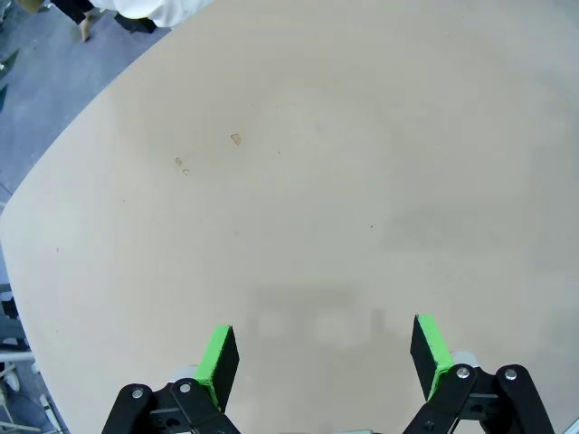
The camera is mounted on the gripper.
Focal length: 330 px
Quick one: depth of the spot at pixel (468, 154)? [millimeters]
233
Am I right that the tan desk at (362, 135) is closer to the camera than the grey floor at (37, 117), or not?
Yep
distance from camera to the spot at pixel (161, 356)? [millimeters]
262
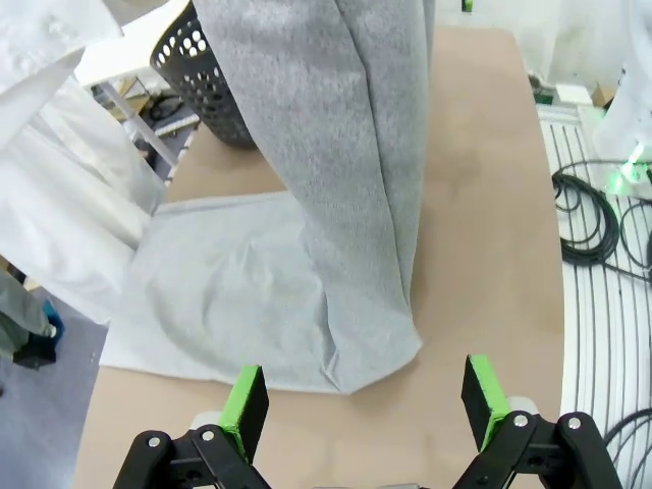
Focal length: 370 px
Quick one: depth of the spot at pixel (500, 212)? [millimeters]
422
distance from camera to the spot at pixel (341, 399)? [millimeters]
366
